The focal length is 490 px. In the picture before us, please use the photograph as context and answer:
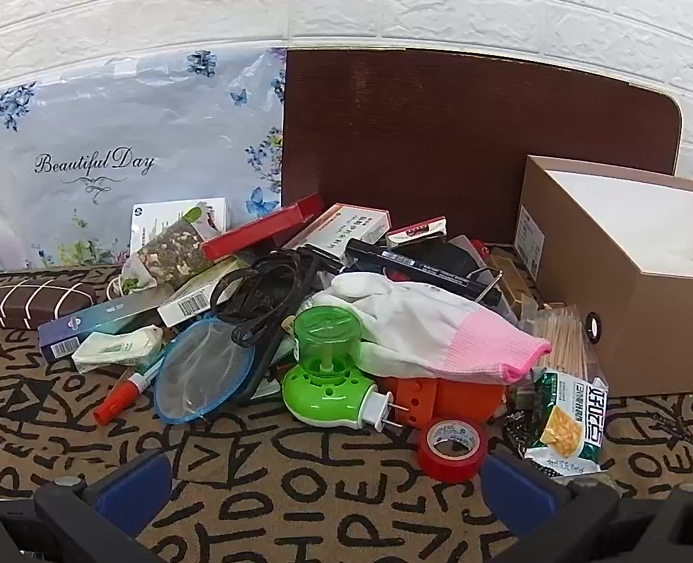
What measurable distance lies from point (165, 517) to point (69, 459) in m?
0.09

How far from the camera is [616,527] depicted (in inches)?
2.93

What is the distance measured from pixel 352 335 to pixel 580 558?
0.24 m

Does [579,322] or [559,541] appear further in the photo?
[579,322]

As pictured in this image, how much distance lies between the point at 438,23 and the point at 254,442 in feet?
1.53

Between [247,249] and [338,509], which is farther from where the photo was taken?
[247,249]

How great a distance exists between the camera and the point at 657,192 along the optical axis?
1.688ft

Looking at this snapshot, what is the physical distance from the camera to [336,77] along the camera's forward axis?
486 mm

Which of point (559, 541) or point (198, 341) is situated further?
point (198, 341)

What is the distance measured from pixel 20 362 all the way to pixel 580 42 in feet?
2.31

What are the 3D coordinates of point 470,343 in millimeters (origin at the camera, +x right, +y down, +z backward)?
(77, 37, -292)

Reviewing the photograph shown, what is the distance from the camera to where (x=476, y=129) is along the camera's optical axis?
509 mm

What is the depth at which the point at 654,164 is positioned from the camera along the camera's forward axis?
0.51m

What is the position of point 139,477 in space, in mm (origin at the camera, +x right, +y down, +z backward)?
(-51, 48, -106)

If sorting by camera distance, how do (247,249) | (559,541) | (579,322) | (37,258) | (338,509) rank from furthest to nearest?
1. (37,258)
2. (247,249)
3. (579,322)
4. (338,509)
5. (559,541)

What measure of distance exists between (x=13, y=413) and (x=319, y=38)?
48.1 centimetres

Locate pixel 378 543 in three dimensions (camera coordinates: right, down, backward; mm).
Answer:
(19, 147, -247)

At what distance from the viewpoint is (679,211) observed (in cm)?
52.4

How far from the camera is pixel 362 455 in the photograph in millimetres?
309

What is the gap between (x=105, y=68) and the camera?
472 millimetres

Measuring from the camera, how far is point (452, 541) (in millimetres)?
250

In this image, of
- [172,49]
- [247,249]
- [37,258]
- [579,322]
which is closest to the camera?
[579,322]

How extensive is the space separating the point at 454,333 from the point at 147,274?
0.31 m
